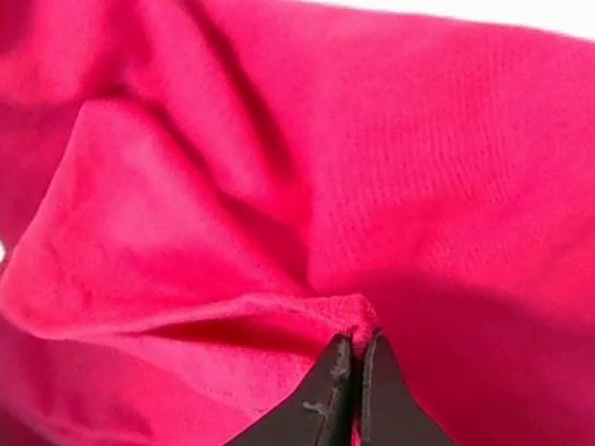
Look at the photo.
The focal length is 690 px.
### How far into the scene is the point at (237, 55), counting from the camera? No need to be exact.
It's roughly 20 cm from the lens.

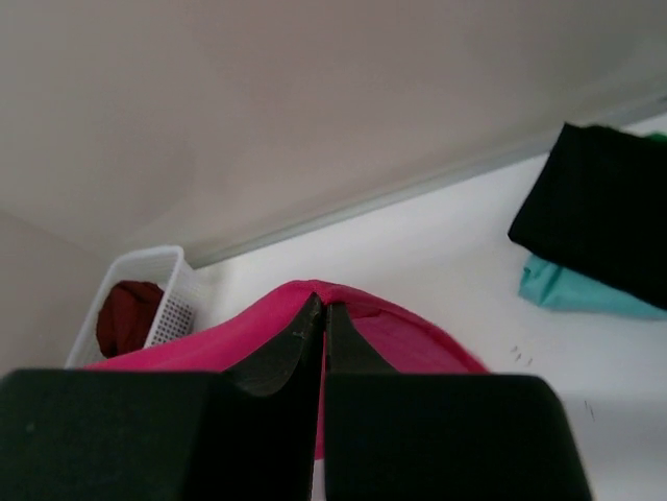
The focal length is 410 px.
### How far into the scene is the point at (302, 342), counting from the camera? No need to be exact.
It's roughly 10 cm from the lens.

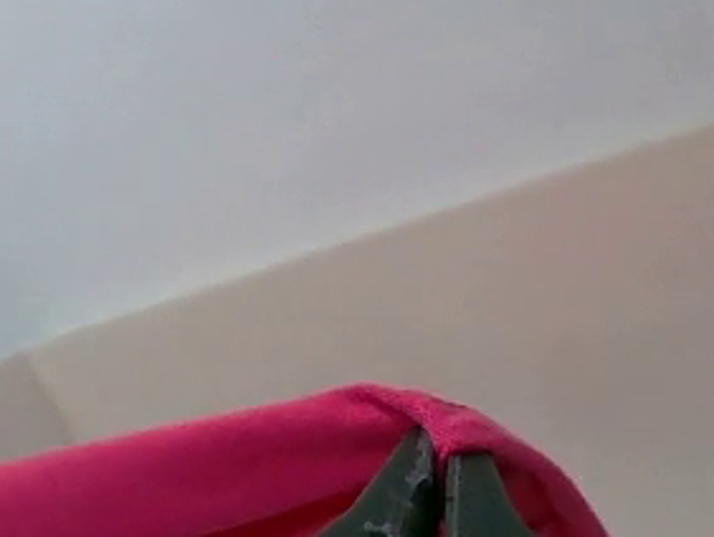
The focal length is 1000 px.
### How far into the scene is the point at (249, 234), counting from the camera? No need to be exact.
It's roughly 100 cm from the lens.

